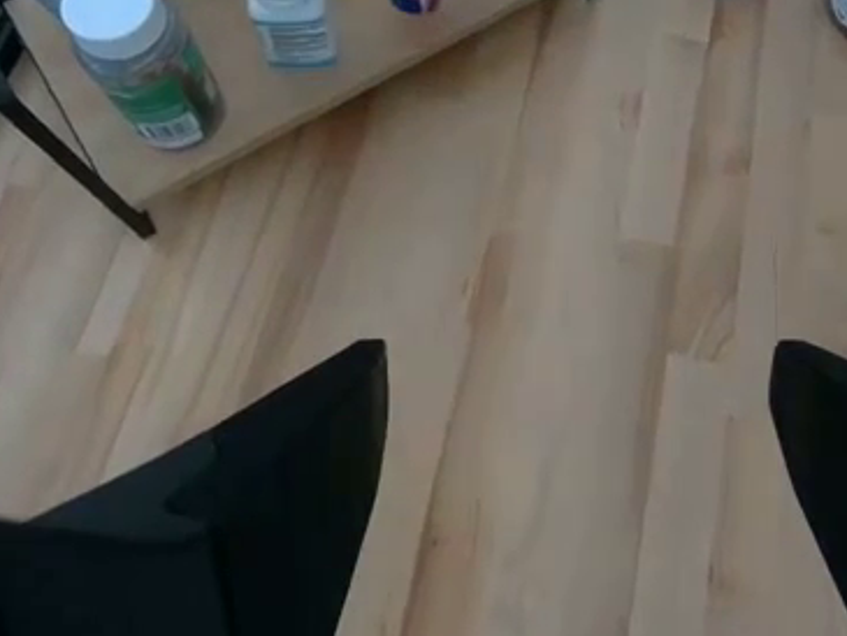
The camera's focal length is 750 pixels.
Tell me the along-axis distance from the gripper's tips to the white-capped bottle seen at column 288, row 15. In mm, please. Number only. 405
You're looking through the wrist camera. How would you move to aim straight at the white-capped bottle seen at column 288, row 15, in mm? 161 to the left, 34 up
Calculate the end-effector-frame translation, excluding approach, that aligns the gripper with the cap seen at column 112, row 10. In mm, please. 236 to the left, 40 up
